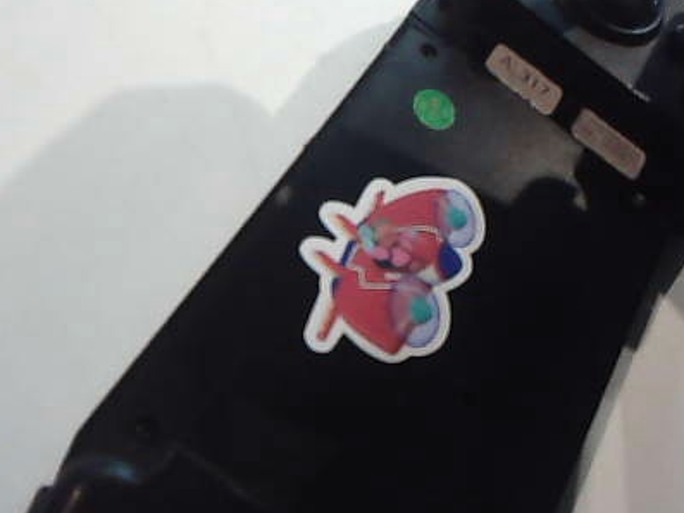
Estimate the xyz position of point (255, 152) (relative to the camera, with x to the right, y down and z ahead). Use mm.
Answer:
(-20, -24, 179)

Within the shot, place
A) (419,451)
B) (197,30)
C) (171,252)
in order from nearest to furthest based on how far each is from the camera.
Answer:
1. (419,451)
2. (171,252)
3. (197,30)

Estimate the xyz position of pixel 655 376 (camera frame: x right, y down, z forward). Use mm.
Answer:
(82, 31, 206)

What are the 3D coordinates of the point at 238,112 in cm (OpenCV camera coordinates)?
(-2.4, -3.3, 18.0)

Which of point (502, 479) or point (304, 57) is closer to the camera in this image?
point (502, 479)

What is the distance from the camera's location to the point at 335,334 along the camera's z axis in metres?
0.142

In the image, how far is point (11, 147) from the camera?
0.514 ft

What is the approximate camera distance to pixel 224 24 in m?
0.187

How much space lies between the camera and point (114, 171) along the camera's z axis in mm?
164

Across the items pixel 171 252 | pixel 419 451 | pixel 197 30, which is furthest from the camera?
pixel 197 30

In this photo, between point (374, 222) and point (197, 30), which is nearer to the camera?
point (374, 222)

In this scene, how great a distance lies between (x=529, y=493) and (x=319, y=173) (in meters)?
0.073

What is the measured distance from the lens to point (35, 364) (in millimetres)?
145

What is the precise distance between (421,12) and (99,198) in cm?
8.4

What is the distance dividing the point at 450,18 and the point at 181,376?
0.346 ft

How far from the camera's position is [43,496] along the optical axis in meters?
0.111

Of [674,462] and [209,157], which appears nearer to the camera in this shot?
[209,157]

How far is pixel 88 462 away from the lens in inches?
4.52

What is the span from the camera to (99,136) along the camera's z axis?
0.541 feet

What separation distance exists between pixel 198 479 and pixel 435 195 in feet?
0.251

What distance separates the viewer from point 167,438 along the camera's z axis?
12.4cm

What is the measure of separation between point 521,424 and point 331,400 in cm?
3.9

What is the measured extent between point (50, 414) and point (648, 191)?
0.456 feet
